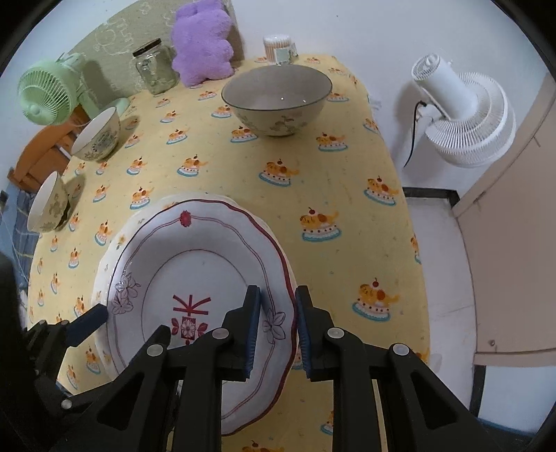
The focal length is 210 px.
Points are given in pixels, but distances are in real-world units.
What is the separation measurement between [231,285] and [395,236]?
159 millimetres

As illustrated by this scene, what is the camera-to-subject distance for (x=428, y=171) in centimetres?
78.5

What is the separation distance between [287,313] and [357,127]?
0.849 feet

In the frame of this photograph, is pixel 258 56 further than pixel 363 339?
Yes

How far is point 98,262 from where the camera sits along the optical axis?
0.21 m

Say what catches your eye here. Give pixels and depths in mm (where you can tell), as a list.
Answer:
- white fan (462, 118)
- red-rimmed plate (195, 264): 160 mm
- large bowl (278, 101): 243 mm

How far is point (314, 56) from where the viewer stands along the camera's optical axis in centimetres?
35.7

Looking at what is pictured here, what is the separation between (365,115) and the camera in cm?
25.8

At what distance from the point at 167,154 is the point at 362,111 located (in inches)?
11.70

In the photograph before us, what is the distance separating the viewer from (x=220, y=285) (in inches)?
5.96

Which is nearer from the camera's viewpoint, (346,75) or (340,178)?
(340,178)

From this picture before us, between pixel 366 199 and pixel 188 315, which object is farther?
pixel 366 199

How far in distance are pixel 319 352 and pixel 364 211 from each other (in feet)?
0.54

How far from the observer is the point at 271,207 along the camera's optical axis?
0.700 feet

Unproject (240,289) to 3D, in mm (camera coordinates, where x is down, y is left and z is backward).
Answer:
(36, 25, -146)

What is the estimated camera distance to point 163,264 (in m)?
0.16

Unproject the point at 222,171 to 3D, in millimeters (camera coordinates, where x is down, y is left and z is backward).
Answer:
(-79, 63, -239)

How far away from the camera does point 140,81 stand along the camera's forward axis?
388mm
